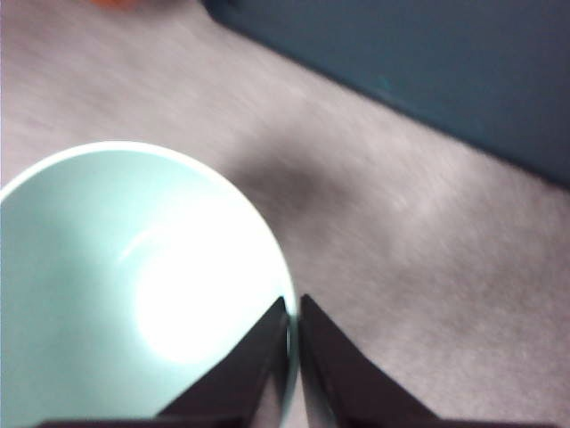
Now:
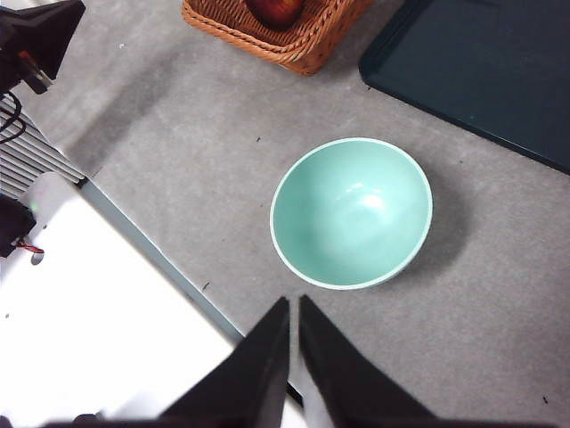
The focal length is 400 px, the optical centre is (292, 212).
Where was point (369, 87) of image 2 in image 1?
[221, 29]
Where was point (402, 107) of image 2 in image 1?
[272, 63]
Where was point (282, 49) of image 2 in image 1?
out of view
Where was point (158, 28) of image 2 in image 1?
out of view
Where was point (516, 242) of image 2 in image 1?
[461, 303]
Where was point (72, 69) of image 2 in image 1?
out of view
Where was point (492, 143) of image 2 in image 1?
[418, 125]
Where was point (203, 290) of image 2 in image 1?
out of view
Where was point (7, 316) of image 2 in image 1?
out of view
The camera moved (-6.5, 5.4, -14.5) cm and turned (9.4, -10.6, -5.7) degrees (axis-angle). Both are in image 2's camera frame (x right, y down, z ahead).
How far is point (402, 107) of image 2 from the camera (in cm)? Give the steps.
Match in image 1: (272, 63)
Lens distortion: small
With the camera's turn undone = (272, 63) rotated by (-9.4, 10.6, 5.7) degrees = (357, 135)
Parallax in x = 357 − 402 = -45 px
Pixels from centre = 357 − 292 = 65 px
Depth = (focal length × move right − pixels from centre × move ahead) / parallax = (400 × (-6.5) − 65 × (-14.5)) / (-45) = (-2600 − (-942.5)) / (-45) = -1657.5 / (-45) = 36.8 cm
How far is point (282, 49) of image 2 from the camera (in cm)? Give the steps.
Match in image 1: out of view, so can't triangulate
Depth by eye ≈ 36.7 cm
